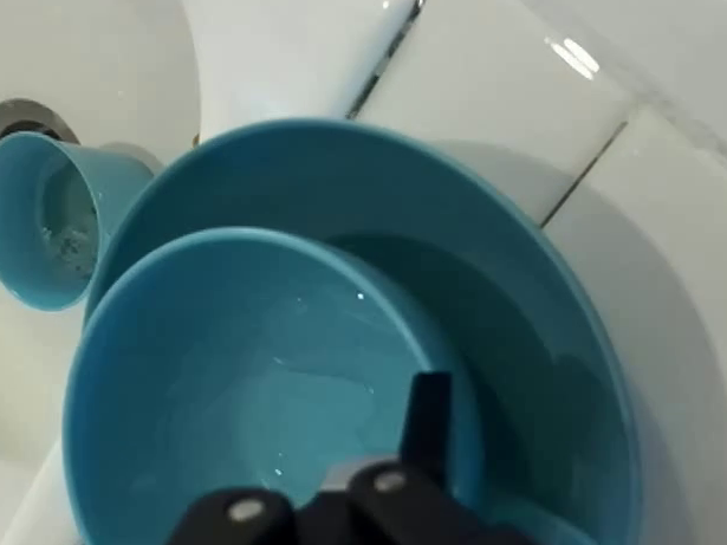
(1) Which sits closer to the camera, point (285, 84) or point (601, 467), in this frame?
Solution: point (601, 467)
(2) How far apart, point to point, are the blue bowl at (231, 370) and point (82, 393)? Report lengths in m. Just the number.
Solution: 0.032
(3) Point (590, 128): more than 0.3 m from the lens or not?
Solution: No.
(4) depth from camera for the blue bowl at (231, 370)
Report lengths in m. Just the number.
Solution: 0.213
